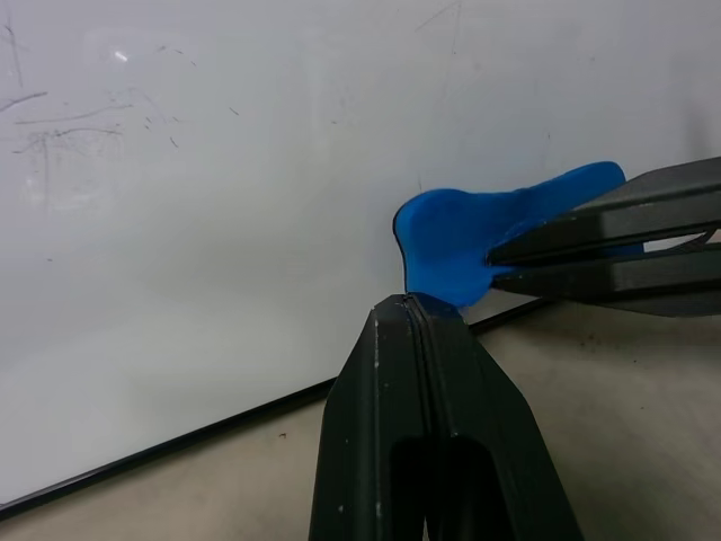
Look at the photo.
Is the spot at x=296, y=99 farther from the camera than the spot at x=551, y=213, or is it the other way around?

spot at x=551, y=213

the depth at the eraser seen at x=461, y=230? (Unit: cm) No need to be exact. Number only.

12

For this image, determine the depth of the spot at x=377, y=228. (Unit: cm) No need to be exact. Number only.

12

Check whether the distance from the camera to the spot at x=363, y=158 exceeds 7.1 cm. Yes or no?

Yes.

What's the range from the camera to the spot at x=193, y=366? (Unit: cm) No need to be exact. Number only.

11

